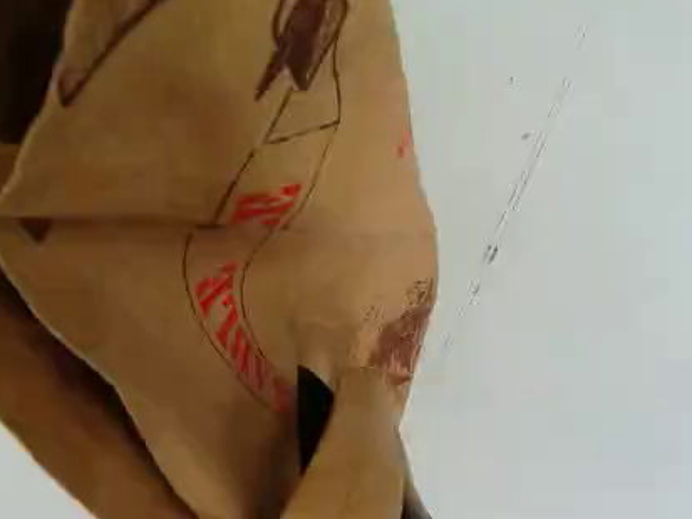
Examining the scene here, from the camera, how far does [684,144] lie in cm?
49.5

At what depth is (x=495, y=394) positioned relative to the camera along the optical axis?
479 mm

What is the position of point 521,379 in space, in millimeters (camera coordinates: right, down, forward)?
(205, 142, 483)

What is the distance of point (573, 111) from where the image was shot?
48.0cm

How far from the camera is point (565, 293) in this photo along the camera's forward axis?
1.593 ft

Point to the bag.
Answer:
(248, 238)

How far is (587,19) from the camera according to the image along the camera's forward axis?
1.570ft

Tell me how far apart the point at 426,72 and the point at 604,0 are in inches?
7.68

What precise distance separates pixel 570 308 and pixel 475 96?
0.846 feet

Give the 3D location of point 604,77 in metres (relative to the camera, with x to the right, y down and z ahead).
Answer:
(0.266, -0.186, 0.483)

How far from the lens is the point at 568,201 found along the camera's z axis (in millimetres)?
483

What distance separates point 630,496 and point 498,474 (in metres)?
0.172

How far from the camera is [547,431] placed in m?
0.487

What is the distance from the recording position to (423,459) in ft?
1.546

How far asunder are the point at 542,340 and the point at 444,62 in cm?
32.2
